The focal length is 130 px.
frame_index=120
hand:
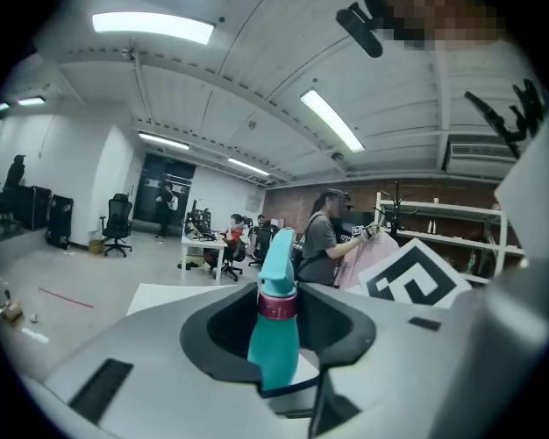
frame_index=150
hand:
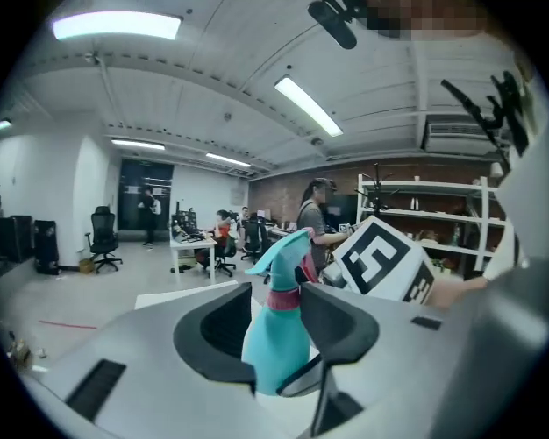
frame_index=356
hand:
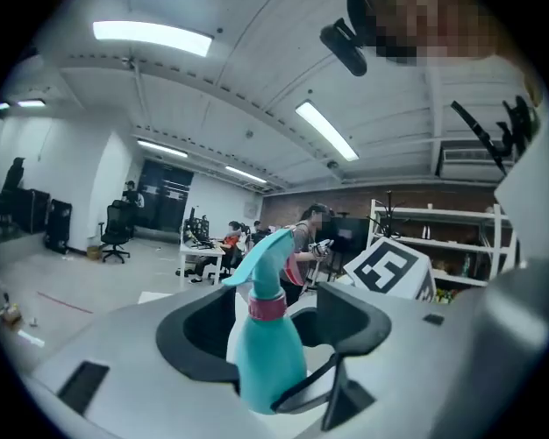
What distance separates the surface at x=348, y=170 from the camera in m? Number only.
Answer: 2.86
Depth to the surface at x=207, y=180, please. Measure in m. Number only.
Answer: 4.70
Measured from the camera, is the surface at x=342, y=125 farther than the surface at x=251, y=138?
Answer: nope
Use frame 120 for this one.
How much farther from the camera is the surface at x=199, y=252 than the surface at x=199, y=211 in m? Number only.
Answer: 0.81
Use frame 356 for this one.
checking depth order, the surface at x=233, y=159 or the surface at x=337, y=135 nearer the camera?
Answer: surface at x=337, y=135
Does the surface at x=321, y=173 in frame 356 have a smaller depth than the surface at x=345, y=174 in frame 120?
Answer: nope
